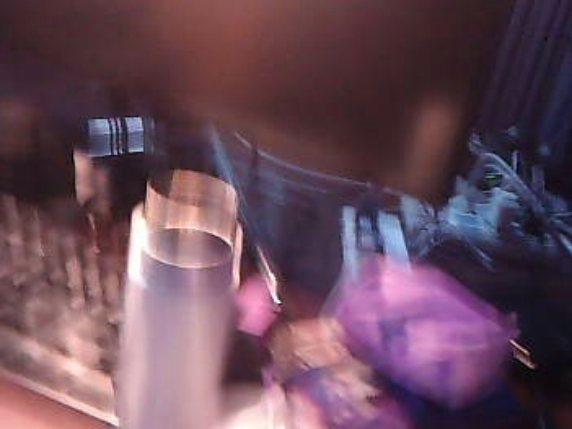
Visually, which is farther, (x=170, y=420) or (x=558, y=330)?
(x=558, y=330)

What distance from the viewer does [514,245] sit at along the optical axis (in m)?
0.958

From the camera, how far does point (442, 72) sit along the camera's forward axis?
65.9 cm

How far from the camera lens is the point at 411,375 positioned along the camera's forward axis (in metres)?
0.622

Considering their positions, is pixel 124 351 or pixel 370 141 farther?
pixel 370 141

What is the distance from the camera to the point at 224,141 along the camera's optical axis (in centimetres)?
83.5

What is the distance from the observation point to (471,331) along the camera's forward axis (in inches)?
23.93

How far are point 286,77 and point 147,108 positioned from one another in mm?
168

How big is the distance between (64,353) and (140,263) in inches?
8.79

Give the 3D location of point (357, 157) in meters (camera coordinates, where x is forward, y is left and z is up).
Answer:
(0.723, -0.070, 0.055)

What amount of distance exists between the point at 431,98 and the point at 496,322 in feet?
0.684

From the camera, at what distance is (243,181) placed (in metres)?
0.848

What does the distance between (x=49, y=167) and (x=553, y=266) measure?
64.7cm

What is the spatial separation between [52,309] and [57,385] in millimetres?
96

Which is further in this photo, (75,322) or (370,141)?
(370,141)

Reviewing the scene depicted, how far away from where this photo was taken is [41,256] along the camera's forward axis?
27.80 inches

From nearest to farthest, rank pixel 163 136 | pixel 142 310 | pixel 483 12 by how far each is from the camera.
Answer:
pixel 142 310 < pixel 483 12 < pixel 163 136

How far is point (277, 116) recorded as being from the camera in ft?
2.461

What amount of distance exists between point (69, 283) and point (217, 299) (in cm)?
28.9

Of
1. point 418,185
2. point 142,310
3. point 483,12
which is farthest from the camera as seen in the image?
point 418,185

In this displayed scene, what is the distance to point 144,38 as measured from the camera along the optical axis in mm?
788

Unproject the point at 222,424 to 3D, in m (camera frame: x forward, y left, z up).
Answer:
(0.461, 0.040, -0.132)

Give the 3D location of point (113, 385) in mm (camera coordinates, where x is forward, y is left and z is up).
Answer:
(586, 136, -135)
